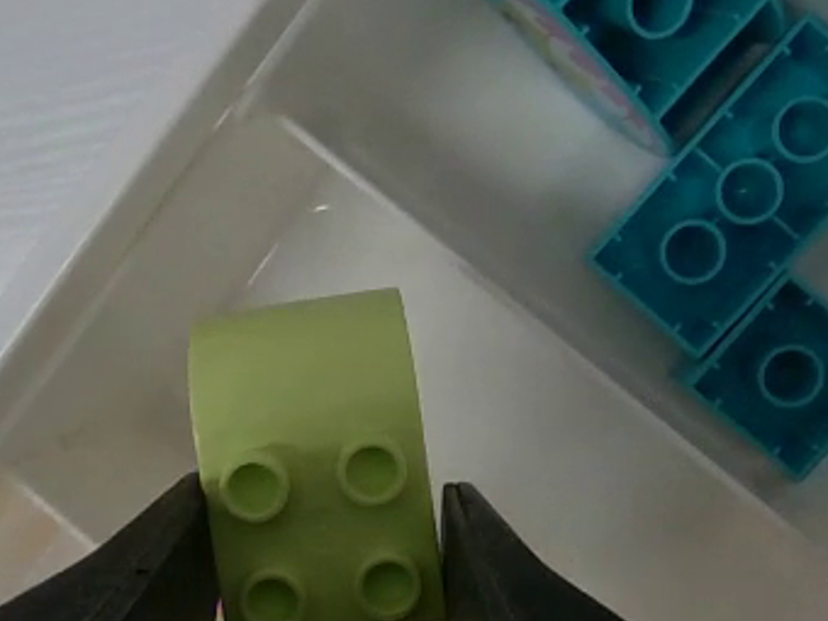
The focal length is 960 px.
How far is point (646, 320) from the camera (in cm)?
21.1
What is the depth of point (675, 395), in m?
0.205
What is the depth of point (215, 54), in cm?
13.9
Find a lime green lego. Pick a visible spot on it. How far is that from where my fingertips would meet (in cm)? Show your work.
Where the fingertips would meet: pixel (329, 503), depth: about 14.9 cm
Lime green lego: pixel (305, 405), depth: about 13.6 cm
Forward = object depth - fingertip depth = 13.6 - 14.9 = -1.3 cm
Right of the fingertips: about -0.3 cm
Down from the fingertips: about -1.6 cm
Distance = sqrt(forward^2 + right^2 + down^2) = sqrt((-1.3)^2 + (-0.3)^2 + (-1.6)^2) = 2.1 cm
